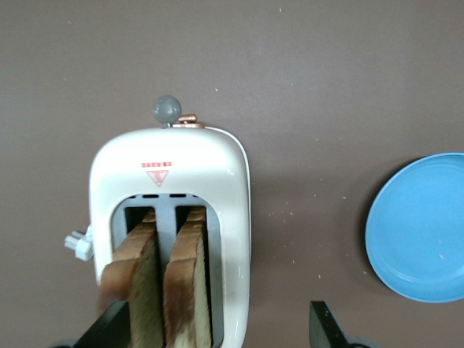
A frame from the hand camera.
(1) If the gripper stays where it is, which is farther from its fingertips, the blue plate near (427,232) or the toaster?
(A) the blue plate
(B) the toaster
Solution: (A) the blue plate
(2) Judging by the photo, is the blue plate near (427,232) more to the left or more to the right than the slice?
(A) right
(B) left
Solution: (A) right
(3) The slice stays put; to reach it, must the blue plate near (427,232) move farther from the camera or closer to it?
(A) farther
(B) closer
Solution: (B) closer
